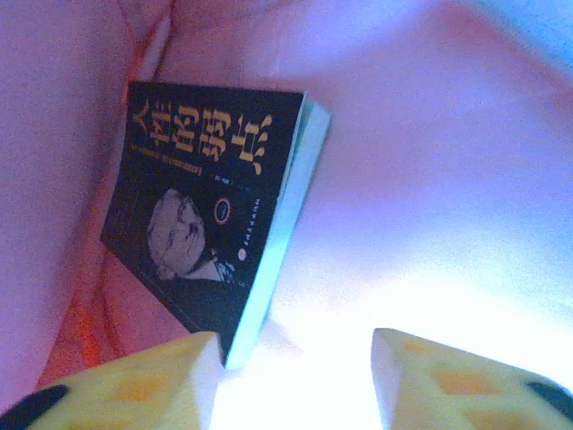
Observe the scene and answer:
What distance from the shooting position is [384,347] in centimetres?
8.5

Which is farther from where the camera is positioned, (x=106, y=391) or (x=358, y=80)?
(x=358, y=80)

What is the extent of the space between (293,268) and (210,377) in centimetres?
9.6

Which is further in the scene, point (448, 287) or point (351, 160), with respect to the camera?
point (351, 160)

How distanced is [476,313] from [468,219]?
0.033m

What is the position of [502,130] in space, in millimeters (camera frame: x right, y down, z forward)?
(76, -31, 123)

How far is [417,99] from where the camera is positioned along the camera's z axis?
144mm

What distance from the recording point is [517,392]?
0.208 ft

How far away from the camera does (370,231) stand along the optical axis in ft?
0.500

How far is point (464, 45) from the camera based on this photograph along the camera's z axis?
0.435ft

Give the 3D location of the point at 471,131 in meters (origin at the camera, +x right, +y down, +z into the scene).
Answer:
(0.068, -0.032, 0.129)

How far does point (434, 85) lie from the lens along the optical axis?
13.9 centimetres

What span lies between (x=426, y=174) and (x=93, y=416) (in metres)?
0.129

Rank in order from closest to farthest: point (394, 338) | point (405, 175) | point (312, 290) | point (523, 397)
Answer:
point (523, 397) → point (394, 338) → point (405, 175) → point (312, 290)

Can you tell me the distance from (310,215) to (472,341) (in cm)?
8.6

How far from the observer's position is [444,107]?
0.447 feet

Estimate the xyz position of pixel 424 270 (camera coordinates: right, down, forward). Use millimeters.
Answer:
(53, 20, 136)

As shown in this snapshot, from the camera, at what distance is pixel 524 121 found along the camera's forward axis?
11.9cm

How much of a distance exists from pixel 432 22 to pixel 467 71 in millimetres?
27

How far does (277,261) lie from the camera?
0.577ft

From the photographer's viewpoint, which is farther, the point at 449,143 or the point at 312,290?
the point at 312,290

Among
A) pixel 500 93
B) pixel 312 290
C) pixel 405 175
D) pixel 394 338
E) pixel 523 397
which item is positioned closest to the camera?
pixel 523 397
